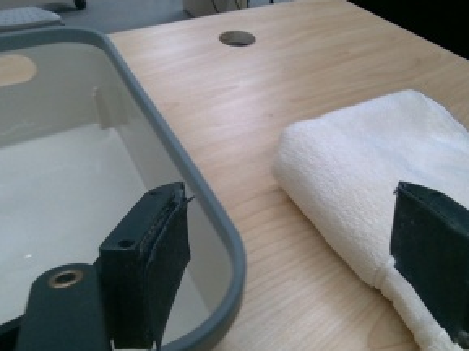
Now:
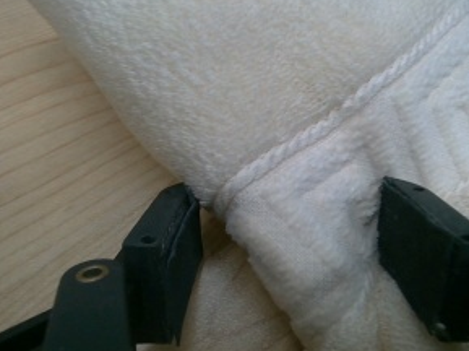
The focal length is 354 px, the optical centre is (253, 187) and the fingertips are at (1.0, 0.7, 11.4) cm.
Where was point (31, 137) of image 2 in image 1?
[270, 242]
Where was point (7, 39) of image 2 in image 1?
[250, 190]
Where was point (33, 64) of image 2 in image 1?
[264, 204]
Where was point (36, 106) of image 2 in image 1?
[270, 226]
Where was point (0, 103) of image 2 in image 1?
[253, 223]
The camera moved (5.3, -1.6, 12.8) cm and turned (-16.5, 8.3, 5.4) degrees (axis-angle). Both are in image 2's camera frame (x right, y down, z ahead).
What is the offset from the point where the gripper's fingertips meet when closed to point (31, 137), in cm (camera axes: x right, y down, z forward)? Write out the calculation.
Match in image 1: (270, 242)
Lens distortion: small
Corrected for the turn = (270, 242) rotated by (16.5, -8.3, -5.4) degrees = (219, 140)
Disparity in x = 219 - 31 = 188 px
Pixels from centre = 219 - 253 = -34 px
Depth = (focal length · move right - pixels from centre · move ahead) / disparity = (354 · 5.3 - (-34) · 12.8) / 188 = (1876.2 - (-435.2)) / 188 = 2311.4 / 188 = 12.3 cm
Right of the camera = (x - centre x) · depth / focal length = (31 - 253) · 12.3 / 354 = -7.7 cm
Down from the camera = (y - centre y) · depth / focal length = (137 - 187) · 12.3 / 354 = -1.7 cm
From the fingertips = (right, down, depth) - fingertips = (-7.7, -1.7, 12.3) - (1.0, 0.7, 11.4) = (-8.7, -2.4, 0.9) cm
If I closed now, would that point be between the fingertips? no
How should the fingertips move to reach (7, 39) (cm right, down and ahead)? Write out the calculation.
Match in image 1: (250, 190)
Lens distortion: small
Corrected for the turn = (250, 190) rotated by (16.5, -8.3, -5.4) degrees = (192, 88)
Disparity in x = 192 - 7 = 185 px
Pixels from centre = 192 - 253 = -61 px
Depth = (focal length · move right - pixels from centre · move ahead) / disparity = (354 · 5.3 - (-61) · 12.8) / 185 = (1876.2 - (-780.8)) / 185 = 2657 / 185 = 14.4 cm
Right of the camera ≈ -10.2 cm
Down from the camera ≈ -6.1 cm
From the fingertips = (right, down, depth) - fingertips = (-10.2, -6.1, 14.4) - (1.0, 0.7, 11.4) = (-11.2, -6.8, 3.0) cm
If I closed now, would that point be between the fingertips? no
